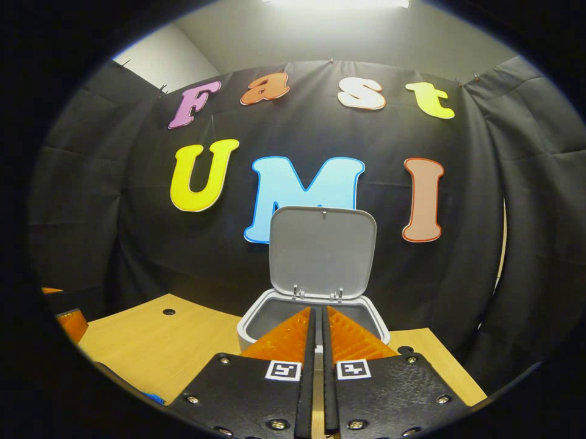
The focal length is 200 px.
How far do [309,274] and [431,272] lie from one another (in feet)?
1.51

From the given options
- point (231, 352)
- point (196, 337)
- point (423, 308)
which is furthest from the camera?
point (423, 308)

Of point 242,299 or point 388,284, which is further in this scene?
point 242,299

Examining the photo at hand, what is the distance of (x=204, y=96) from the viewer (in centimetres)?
68.2

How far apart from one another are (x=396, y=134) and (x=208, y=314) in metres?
1.00

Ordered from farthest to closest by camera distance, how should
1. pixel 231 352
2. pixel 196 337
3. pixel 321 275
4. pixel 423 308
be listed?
pixel 423 308 → pixel 196 337 → pixel 231 352 → pixel 321 275

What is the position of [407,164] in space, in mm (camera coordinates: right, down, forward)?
(341, -196, 494)

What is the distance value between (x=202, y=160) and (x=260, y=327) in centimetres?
64.6

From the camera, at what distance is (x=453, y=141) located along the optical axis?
46.0cm

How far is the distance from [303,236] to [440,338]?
2.486ft

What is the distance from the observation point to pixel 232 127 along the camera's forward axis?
0.63 meters

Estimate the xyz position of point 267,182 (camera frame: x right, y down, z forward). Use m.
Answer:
(-0.079, -0.124, 0.566)

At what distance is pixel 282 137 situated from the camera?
58.4 centimetres

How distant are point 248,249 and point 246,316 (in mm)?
347

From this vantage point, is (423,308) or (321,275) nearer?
(321,275)

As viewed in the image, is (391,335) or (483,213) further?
(391,335)

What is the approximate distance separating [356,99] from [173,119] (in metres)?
0.85

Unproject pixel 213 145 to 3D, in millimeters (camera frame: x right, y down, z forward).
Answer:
(-301, -310, 633)

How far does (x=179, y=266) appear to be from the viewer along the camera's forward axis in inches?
26.14

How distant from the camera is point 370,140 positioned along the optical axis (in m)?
0.52

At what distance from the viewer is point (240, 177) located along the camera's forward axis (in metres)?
0.60

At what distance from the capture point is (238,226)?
0.59m

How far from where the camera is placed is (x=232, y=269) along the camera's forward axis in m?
0.61
